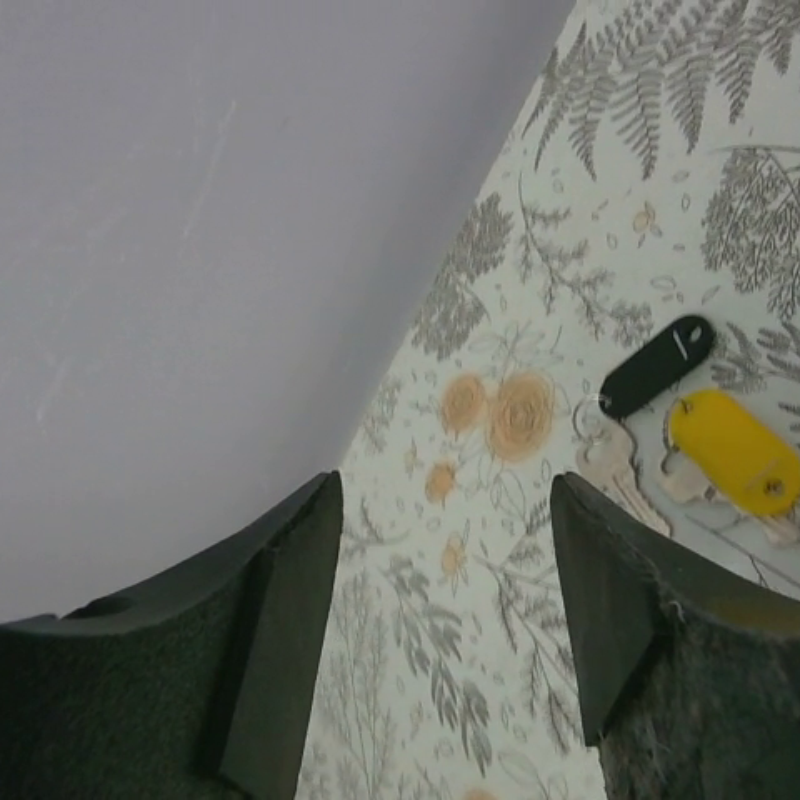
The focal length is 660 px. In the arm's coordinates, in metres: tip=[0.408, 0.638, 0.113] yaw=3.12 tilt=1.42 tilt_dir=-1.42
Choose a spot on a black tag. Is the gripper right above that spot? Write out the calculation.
Black tag: pixel (672, 354)
Where the gripper would land: (684, 557)
Offset right in the picture ≈ 0.011 m
Offset up in the picture ≈ 0.067 m
Picture right, in the arm's axes = (cos(yaw), sin(yaw)) = (cos(3.12), sin(3.12)) = (-1.000, 0.022)
Picture up, in the arm's axes = (-sin(yaw), cos(yaw)) = (-0.022, -1.000)
Move = offset right × picture right + offset up × picture up = 0.011 × (-1.000, 0.022) + 0.067 × (-0.022, -1.000) = (-0.012, -0.067) m
Target = tip + move = (0.408, 0.638) + (-0.012, -0.067) = (0.396, 0.571) m
Length of the move = √((-0.012)² + (-0.067)²) = 0.068 m
Lined up (within 0.02 m)? 0.068 ≥ 0.02, so no
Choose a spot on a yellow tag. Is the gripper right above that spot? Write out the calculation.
Yellow tag: pixel (750, 465)
Where the gripper would land: (684, 557)
Offset right in the picture ≈ 0.028 m
Offset up in the picture ≈ 0.022 m
Picture right, in the arm's axes = (cos(yaw), sin(yaw)) = (cos(3.12), sin(3.12)) = (-1.000, 0.022)
Picture up, in the arm's axes = (-sin(yaw), cos(yaw)) = (-0.022, -1.000)
Move = offset right × picture right + offset up × picture up = 0.028 × (-1.000, 0.022) + 0.022 × (-0.022, -1.000) = (-0.028, -0.021) m
Target = tip + move = (0.408, 0.638) + (-0.028, -0.021) = (0.380, 0.617) m
Length of the move = √((-0.028)² + (-0.021)²) = 0.035 m
Lined up (within 0.02 m)? 0.035 ≥ 0.02, so no
